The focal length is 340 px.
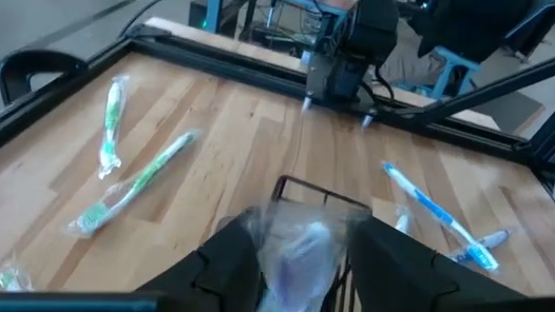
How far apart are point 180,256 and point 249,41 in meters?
2.434

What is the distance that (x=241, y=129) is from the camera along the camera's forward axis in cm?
48.1

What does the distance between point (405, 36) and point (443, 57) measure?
0.750 feet

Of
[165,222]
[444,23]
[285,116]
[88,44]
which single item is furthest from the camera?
[88,44]

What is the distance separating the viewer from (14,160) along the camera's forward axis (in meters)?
0.334

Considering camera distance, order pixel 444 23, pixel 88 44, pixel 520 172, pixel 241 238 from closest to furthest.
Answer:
1. pixel 241 238
2. pixel 520 172
3. pixel 444 23
4. pixel 88 44

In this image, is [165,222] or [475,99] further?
[475,99]

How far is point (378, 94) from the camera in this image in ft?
2.187

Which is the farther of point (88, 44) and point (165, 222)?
point (88, 44)

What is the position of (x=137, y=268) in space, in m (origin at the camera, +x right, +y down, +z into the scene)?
(-0.117, 0.094, 0.279)

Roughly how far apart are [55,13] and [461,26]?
2.877m

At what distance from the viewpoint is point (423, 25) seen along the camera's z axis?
1849 millimetres

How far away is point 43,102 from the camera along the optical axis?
15.52 inches

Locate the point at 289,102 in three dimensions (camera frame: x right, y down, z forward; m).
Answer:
(0.020, -0.089, 0.580)

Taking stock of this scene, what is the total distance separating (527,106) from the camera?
3255 millimetres

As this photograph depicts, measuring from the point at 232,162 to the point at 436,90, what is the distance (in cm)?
175.4

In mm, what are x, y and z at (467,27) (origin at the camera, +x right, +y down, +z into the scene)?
(987, -664, 1798)

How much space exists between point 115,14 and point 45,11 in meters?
0.509

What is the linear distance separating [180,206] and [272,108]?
260mm

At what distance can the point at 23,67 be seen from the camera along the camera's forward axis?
41.5 cm

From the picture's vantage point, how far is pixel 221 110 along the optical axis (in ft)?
1.668

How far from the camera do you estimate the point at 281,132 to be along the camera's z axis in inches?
19.76

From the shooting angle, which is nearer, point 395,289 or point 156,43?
point 395,289
